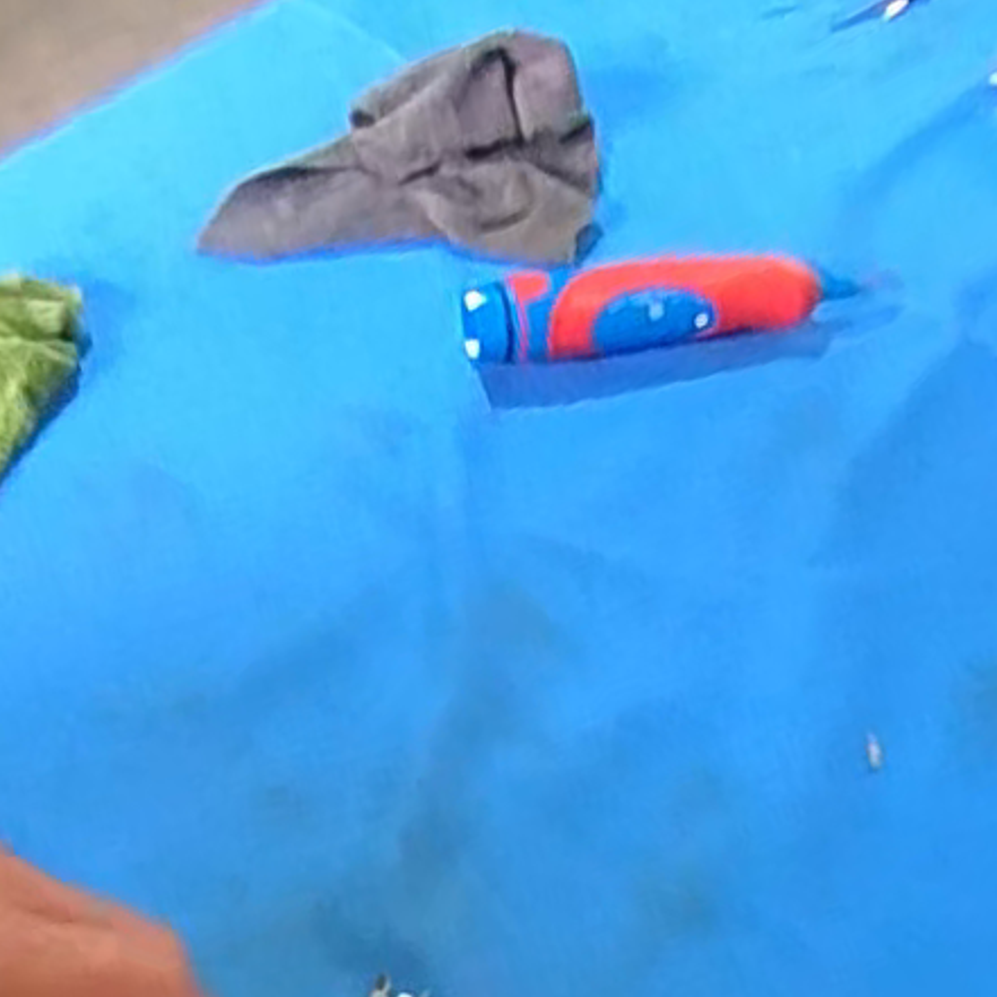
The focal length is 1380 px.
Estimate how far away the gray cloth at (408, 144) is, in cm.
55.6
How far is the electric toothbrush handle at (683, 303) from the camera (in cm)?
50.6
